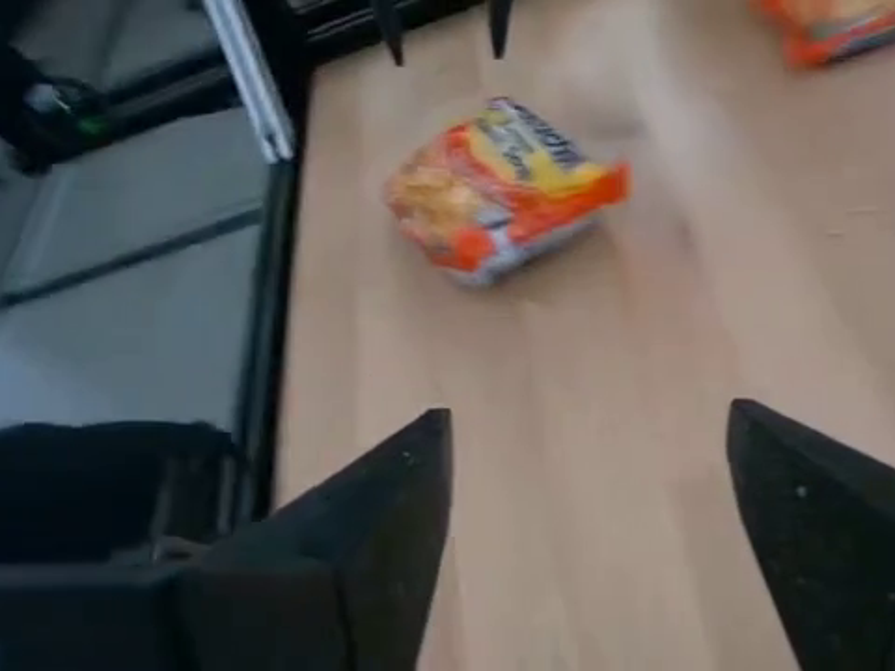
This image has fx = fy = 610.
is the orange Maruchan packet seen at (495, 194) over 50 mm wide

yes

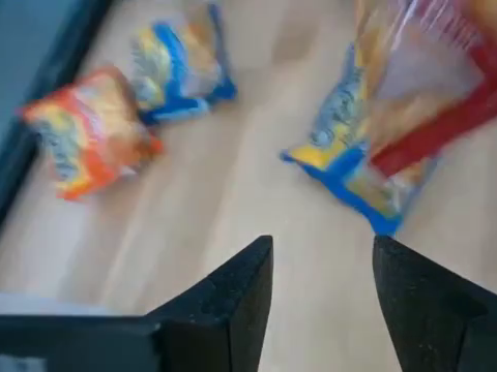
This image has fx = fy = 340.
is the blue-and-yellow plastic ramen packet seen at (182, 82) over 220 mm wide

no

